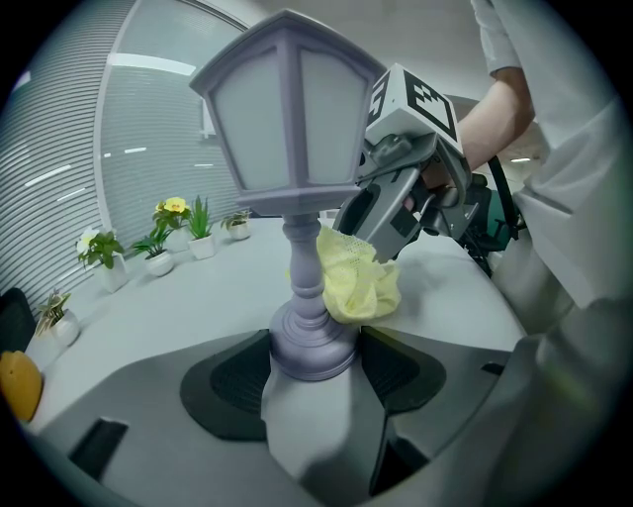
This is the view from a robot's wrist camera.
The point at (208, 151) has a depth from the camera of 63.2 centimetres.
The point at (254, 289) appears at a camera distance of 18.2 centimetres.
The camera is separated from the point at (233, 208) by 86.4 centimetres.
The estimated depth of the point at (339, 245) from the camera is 8.8 centimetres.
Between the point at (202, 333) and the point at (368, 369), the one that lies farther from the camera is the point at (202, 333).
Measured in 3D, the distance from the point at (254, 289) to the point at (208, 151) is 94.1 centimetres.
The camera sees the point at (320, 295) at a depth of 9.7 centimetres.
